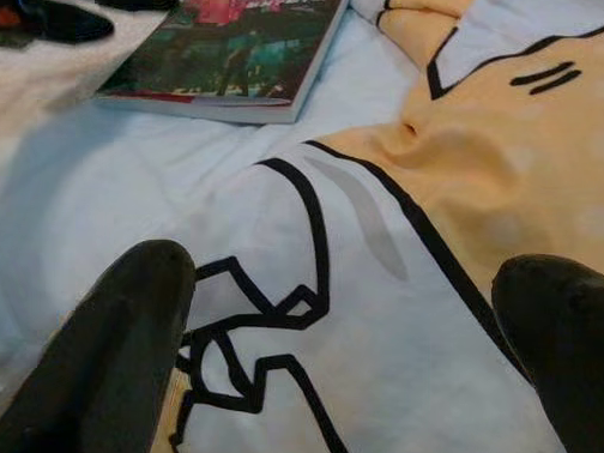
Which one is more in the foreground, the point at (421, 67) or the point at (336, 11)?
Looking at the point at (421, 67) and the point at (336, 11), what sits nearer the lens is the point at (421, 67).
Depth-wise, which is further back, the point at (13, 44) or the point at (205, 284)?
When the point at (13, 44) and the point at (205, 284) are compared by camera distance, the farther is the point at (13, 44).
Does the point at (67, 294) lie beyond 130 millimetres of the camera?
Yes
